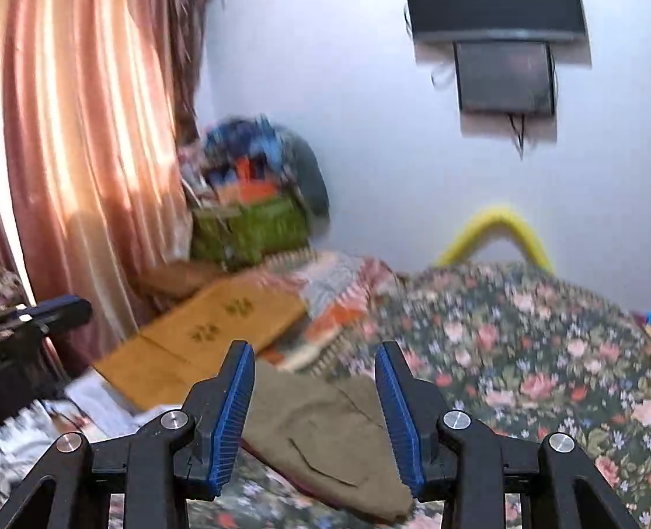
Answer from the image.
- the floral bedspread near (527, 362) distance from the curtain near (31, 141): 1.887 meters
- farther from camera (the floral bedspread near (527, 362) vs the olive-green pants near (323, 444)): The floral bedspread
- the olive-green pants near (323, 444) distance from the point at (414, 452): 0.401 meters
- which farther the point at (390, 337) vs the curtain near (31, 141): The curtain near (31, 141)
